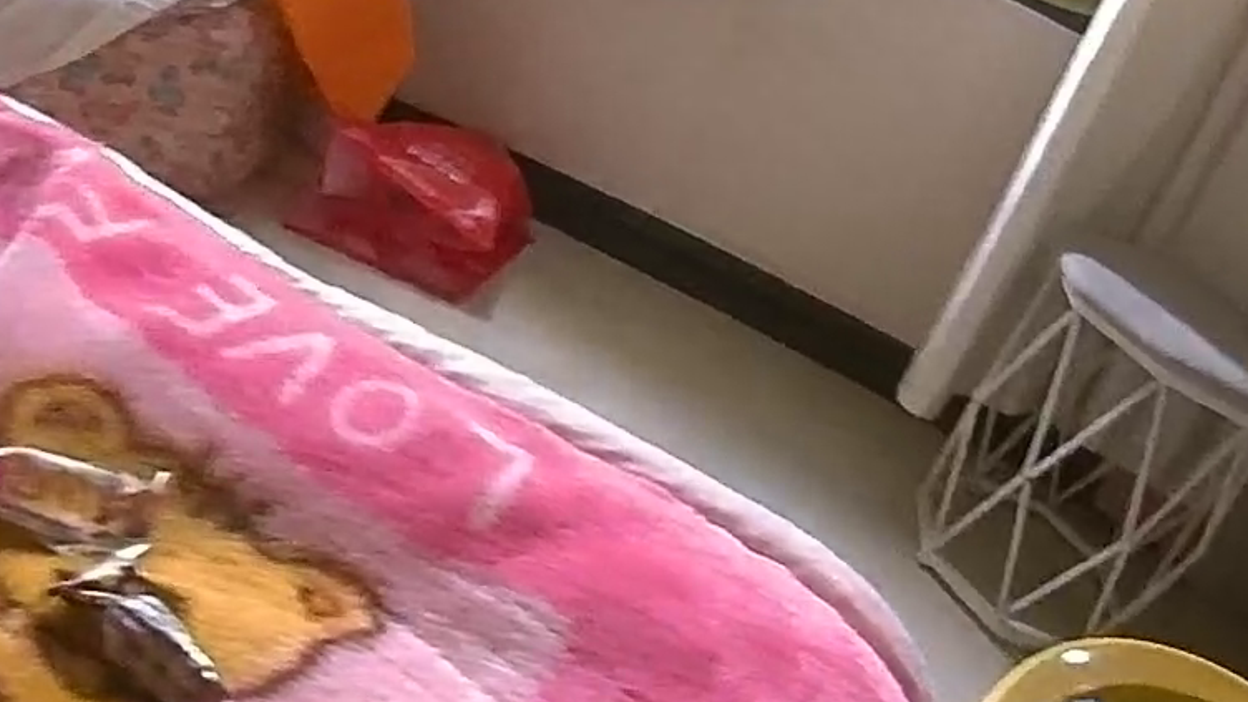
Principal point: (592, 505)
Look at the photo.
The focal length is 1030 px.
1. If the camera's axes are x right, y up, z backward, what are the coordinates of the dark foil wrapper relative to the camera, in metres?
(-0.119, -0.050, -0.244)
